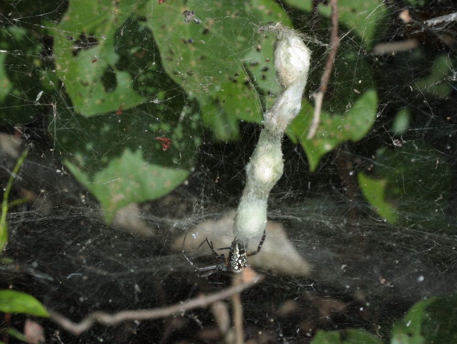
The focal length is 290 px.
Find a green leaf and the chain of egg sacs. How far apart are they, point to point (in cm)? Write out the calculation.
Green leaf: at (129, 181), depth ≈ 9.3 cm
Chain of egg sacs: at (273, 133), depth ≈ 8.0 cm
Offset across the image ≈ 4.6 cm
Depth offset = 9.3 - 8.0 = 1.3 cm
Distance = √(offset across the image² + depth offset²) = √(4.6² + 1.3²) = 4.8 cm
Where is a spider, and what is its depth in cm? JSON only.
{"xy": [221, 260], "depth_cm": 10.0}
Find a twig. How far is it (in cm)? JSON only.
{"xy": [145, 313], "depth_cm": 10.4}
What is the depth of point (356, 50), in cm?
8.0
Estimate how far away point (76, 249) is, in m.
0.10
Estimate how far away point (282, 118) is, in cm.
7.8
